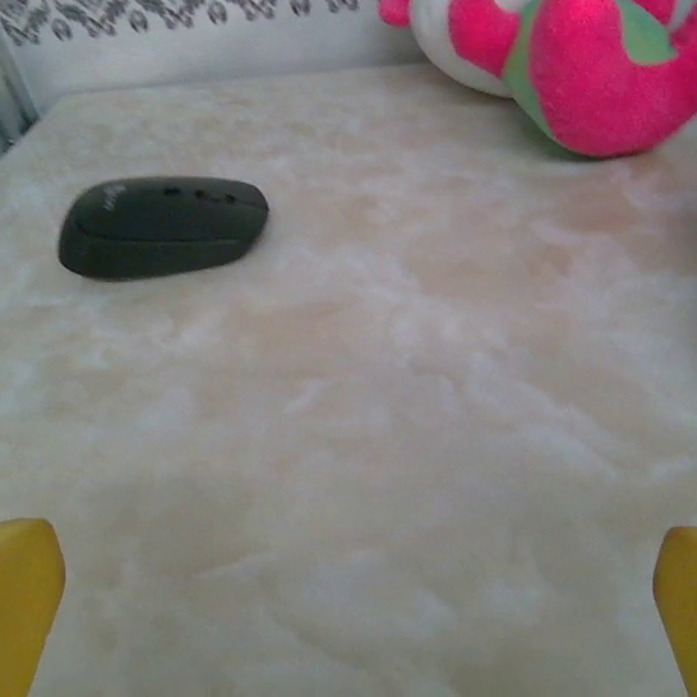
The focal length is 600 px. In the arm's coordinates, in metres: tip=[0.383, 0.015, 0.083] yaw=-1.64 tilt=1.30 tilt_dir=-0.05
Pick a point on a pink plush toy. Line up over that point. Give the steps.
Pink plush toy: at (589, 58)
Where the gripper would land: below the image
Offset right in the image ~ 0.099 m
Offset up in the image ~ 0.219 m
Image right, in the arm's axes = (cos(yaw), sin(yaw)) = (cos(-1.64), sin(-1.64)) = (-0.069, -0.998)
Image up, in the arm's axes = (-sin(yaw), cos(yaw)) = (0.998, -0.069)
Move = offset right * image right + offset up * image up = 0.099 * (-0.069, -0.998) + 0.219 * (0.998, -0.069) = (0.212, -0.114) m
Target = tip + move = (0.383, 0.015) + (0.212, -0.114) = (0.595, -0.099) m
Length of the move = sqrt(0.212**2 + (-0.114)**2) = 0.241 m
Lined up already (within 0.02 m)? 0.241 >= 0.02, so no
